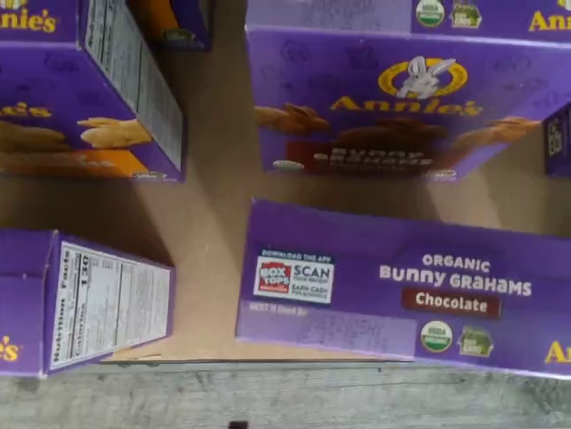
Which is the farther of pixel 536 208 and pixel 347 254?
pixel 536 208

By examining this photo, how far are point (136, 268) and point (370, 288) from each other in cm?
14.2

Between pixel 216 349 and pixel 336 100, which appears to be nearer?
pixel 336 100

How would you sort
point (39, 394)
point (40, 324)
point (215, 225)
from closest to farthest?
point (40, 324), point (215, 225), point (39, 394)

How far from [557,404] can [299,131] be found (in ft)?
1.04

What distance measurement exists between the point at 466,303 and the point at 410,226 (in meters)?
0.03

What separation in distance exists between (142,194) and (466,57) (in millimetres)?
247

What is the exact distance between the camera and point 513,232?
0.17 meters

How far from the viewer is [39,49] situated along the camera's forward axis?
190 millimetres

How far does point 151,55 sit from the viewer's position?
0.28 m

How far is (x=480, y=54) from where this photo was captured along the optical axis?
0.655ft

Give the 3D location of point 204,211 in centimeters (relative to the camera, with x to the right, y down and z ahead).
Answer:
(-6.2, -0.9, 37.6)

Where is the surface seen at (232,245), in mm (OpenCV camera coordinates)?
(-42, 15, 374)

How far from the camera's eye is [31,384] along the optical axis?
42.3 centimetres

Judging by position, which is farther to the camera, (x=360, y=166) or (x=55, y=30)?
(x=360, y=166)

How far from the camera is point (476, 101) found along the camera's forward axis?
23.8 cm

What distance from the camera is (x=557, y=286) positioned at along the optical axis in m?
0.17

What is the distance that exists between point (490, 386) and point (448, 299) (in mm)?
301

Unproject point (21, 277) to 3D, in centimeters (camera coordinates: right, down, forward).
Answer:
(-8.5, 1.7, 17.0)

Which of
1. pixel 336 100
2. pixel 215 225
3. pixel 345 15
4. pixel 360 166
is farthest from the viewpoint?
pixel 215 225

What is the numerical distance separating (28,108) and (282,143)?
5.15 inches

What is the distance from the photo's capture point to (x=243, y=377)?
16.84 inches

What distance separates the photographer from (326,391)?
42.8cm
